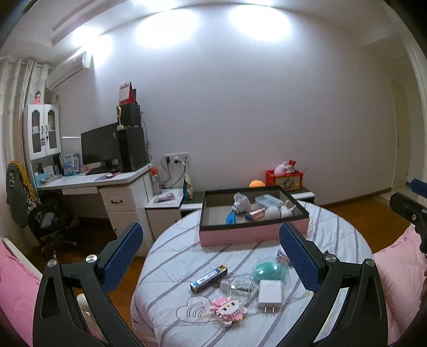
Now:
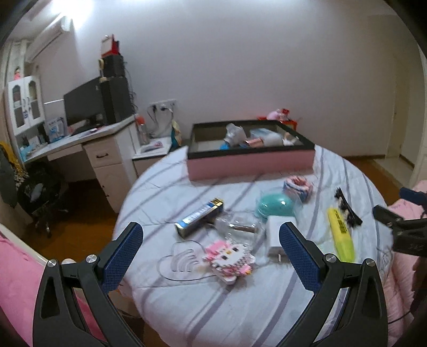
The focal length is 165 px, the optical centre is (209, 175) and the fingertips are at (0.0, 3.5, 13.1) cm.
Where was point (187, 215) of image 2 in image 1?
[199, 277]
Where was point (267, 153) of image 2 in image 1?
[266, 225]
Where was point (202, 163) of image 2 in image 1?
[212, 234]
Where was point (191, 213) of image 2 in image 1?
[202, 276]
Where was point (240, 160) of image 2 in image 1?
[243, 232]
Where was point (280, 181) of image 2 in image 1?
[275, 248]
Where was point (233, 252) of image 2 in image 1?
[231, 305]
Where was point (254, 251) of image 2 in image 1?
[248, 305]
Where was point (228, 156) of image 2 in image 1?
[233, 229]
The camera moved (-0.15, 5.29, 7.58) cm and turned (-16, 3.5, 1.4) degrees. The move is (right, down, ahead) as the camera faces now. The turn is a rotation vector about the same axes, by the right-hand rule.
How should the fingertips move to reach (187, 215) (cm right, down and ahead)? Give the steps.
Same point in image 1: (199, 277)
Lens distortion: too large to triangulate
Depth ~ 21.8 cm
Right of the camera = (x - centre x) * depth / focal length = (187 - 209) * 21.8 / 165 = -2.9 cm
Down from the camera = (y - centre y) * depth / focal length = (215 - 175) * 21.8 / 165 = 5.3 cm
From the fingertips = (right, down, depth) - fingertips = (-2.9, 5.3, 21.8) - (0.0, 3.5, 13.1) = (-2.9, 1.8, 8.7) cm
Would closing now pinch that exact spot? no
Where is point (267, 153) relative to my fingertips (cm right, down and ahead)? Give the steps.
Same point in image 1: (266, 225)
Lens distortion: too large to triangulate
Depth ~ 30.6 cm
Right of the camera ~ 11.3 cm
Down from the camera ~ -4.4 cm
From the fingertips = (right, down, depth) - fingertips = (11.3, -4.4, 30.6) - (0.0, 3.5, 13.1) = (11.3, -7.9, 17.5) cm
Would closing now pinch that exact spot? no
